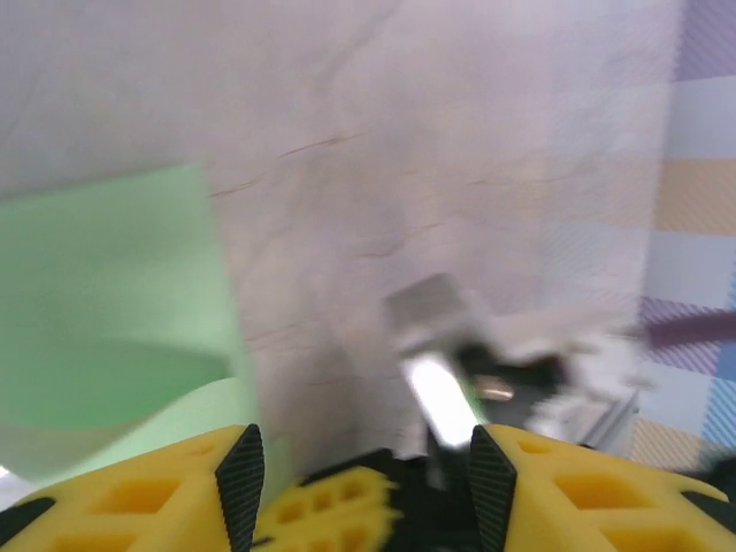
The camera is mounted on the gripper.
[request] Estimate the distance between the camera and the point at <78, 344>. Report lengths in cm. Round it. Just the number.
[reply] 11
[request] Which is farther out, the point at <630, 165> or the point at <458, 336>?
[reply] point at <630, 165>
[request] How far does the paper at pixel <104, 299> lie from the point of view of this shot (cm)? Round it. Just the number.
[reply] 11
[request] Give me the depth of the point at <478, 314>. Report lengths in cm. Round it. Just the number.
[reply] 12
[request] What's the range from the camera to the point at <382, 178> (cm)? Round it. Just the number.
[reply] 18
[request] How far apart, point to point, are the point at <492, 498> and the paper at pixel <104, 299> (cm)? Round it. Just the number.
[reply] 10
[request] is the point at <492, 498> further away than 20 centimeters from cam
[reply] No.
